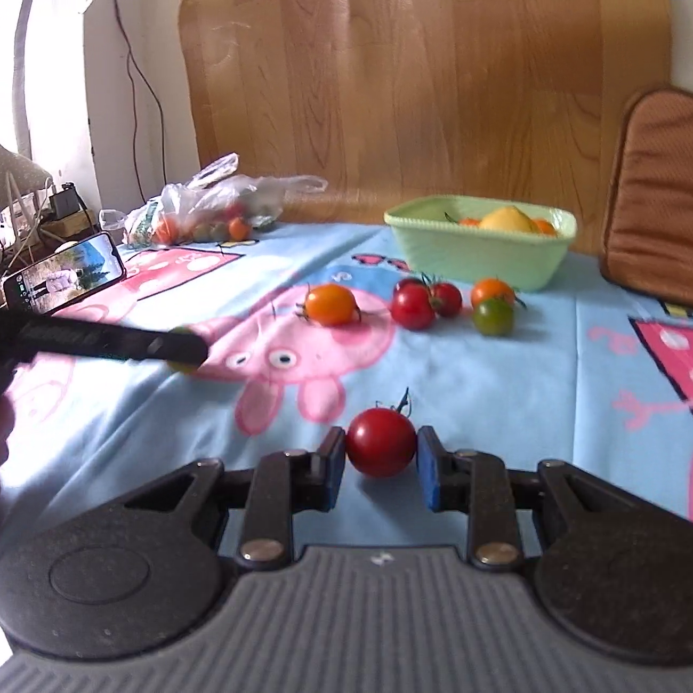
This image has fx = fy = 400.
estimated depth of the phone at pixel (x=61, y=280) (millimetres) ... 354
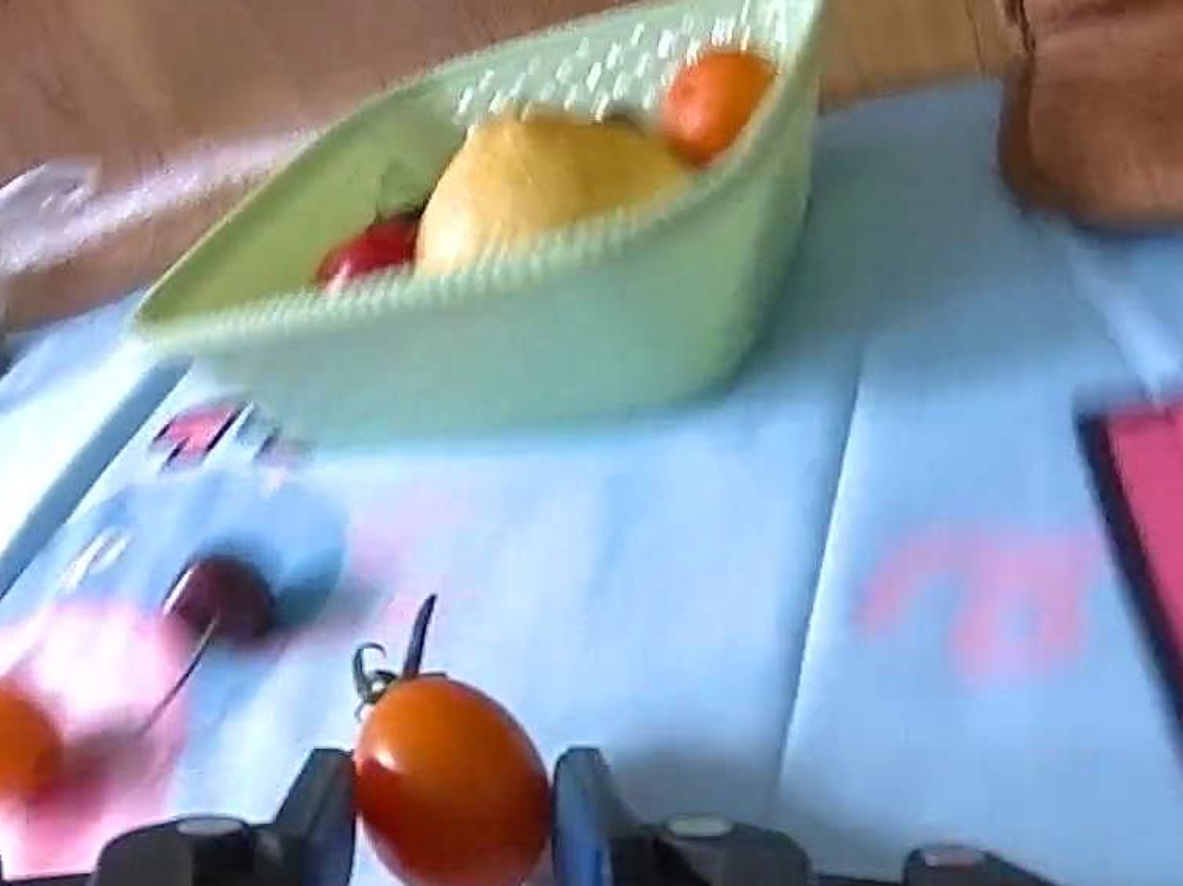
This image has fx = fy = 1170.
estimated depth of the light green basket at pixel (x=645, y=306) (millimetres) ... 225
